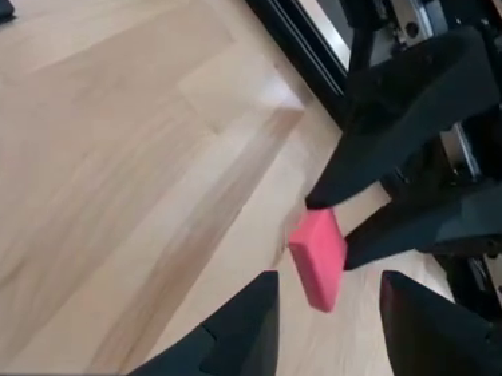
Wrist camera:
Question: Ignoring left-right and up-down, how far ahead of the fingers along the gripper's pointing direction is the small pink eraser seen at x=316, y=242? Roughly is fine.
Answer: Around 0.01 metres.

